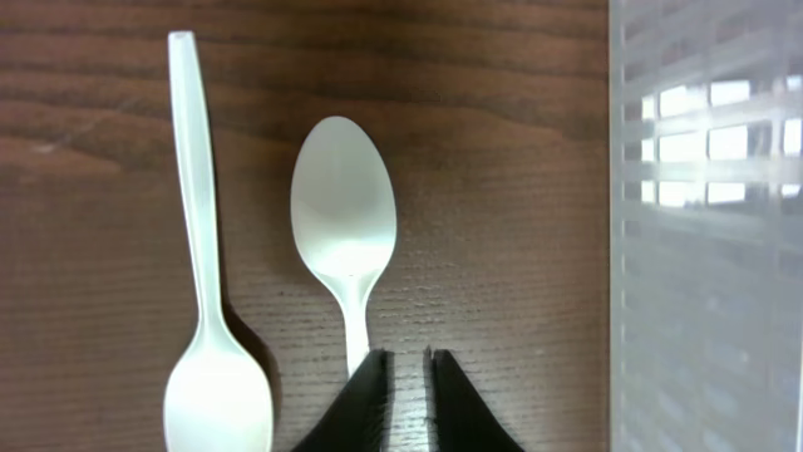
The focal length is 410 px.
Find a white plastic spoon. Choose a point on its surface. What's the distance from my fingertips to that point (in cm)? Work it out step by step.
Where the fingertips would meet: pixel (400, 371), depth ≈ 9.5 cm
White plastic spoon: pixel (341, 199), depth ≈ 14.9 cm
Forward = object depth - fingertip depth = 14.9 - 9.5 = 5.4 cm
Right of the fingertips ≈ -2.2 cm
Down from the fingertips ≈ -4.4 cm
Straight-line distance = √(forward² + right² + down²) = √(5.4² + (-2.2)² + (-4.4)²) = 7.3 cm
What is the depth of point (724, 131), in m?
0.14
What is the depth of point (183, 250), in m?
0.15
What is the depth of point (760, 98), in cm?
14.2
